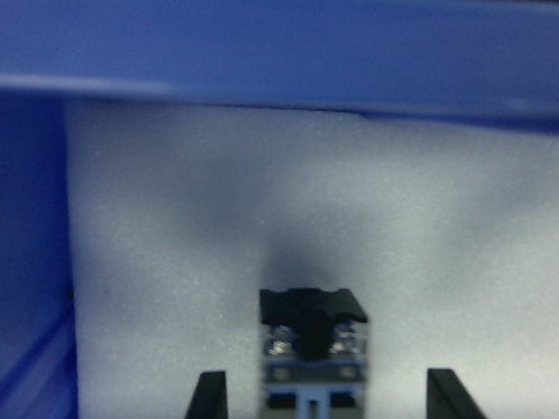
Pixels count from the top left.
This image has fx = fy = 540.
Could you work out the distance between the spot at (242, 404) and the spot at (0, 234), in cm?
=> The vector from the spot at (242, 404) to the spot at (0, 234) has a length of 10.0 cm.
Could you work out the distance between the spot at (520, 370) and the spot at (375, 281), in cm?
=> The vector from the spot at (520, 370) to the spot at (375, 281) has a length of 6.4 cm.
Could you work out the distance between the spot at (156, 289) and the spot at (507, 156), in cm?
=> The vector from the spot at (156, 289) to the spot at (507, 156) has a length of 12.6 cm.
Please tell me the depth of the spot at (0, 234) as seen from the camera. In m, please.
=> In camera coordinates, the spot at (0, 234) has a depth of 0.137 m.
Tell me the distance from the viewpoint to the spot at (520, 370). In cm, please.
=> From the lens, the spot at (520, 370) is about 19.4 cm away.
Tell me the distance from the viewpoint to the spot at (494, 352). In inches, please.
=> The camera sees the spot at (494, 352) at a depth of 7.6 in.
